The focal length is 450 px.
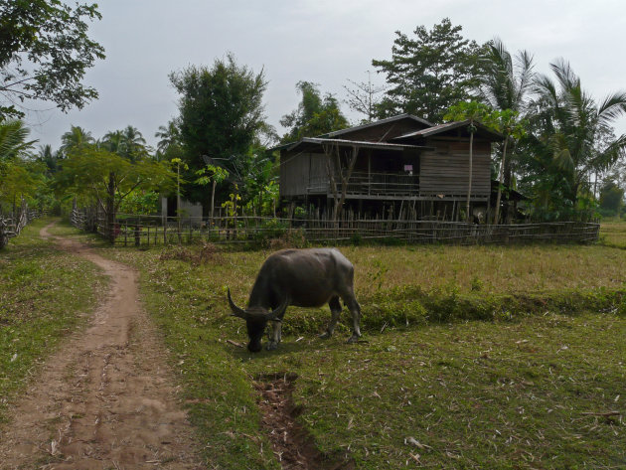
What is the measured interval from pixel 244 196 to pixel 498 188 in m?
14.3

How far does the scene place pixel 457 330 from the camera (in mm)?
7656

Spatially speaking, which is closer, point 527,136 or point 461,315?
point 461,315

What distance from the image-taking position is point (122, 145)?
152 feet

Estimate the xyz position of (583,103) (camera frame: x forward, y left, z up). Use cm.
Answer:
(2466, -1474, 714)

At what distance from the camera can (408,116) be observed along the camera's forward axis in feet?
83.6

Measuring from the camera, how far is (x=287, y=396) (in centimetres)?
502

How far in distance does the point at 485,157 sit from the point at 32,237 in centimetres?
2406

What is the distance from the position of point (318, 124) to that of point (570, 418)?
96.5 ft

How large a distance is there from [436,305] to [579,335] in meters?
2.32

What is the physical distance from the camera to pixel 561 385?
5.12 m

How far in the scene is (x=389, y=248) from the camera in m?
18.1

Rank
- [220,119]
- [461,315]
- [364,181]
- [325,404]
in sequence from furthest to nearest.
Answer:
1. [220,119]
2. [364,181]
3. [461,315]
4. [325,404]

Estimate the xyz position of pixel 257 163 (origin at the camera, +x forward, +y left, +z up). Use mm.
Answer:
(25656, 3124, 4053)

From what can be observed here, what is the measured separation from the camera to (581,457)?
372cm

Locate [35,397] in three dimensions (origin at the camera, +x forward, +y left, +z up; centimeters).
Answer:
(475, 292, -171)

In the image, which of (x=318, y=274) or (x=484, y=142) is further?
(x=484, y=142)

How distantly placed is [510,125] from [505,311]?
1701 centimetres

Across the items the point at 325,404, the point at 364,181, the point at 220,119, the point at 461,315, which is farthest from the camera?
the point at 220,119

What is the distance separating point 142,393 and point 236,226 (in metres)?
13.6

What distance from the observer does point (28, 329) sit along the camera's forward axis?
23.0ft

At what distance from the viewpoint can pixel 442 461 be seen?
12.2 ft

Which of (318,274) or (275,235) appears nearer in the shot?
(318,274)
